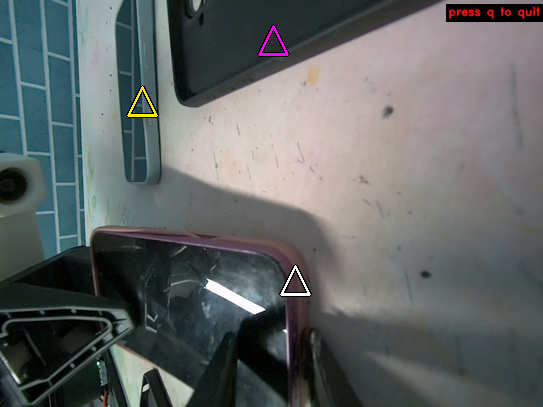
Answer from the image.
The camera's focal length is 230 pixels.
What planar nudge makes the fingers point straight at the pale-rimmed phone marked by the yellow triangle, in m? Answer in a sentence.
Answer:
Aligning the claw with the pale-rimmed phone marked by the yellow triangle in the gripper's own frame takes 0.099 m to the left and 0.076 m up.
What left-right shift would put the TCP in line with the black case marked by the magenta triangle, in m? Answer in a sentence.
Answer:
Measured left/right from the fingertips, the black case marked by the magenta triangle sits 0.003 m to the right.
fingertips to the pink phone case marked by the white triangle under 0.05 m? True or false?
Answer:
True
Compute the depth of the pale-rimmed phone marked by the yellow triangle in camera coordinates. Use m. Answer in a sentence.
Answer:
The camera depth at the pale-rimmed phone marked by the yellow triangle is 0.186 m.
